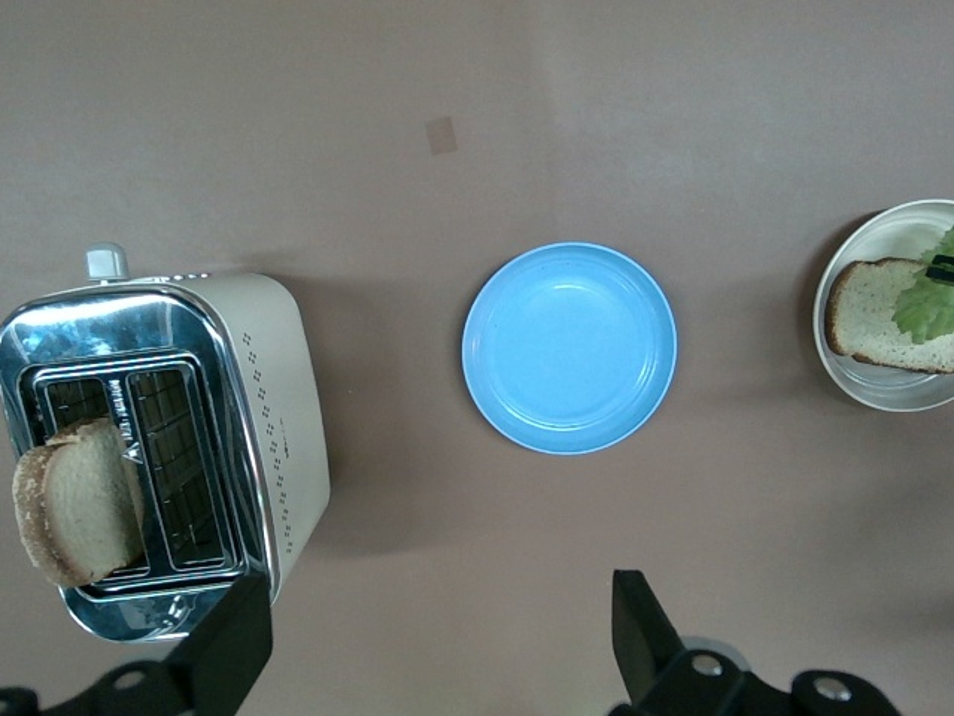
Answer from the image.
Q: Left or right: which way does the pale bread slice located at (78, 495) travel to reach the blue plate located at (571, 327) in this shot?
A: right
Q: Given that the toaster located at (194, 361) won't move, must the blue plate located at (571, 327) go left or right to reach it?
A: left
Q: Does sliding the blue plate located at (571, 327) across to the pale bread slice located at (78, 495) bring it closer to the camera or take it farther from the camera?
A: closer
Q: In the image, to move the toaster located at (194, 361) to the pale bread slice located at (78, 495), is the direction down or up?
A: down
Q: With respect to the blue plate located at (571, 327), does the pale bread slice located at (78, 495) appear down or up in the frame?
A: down
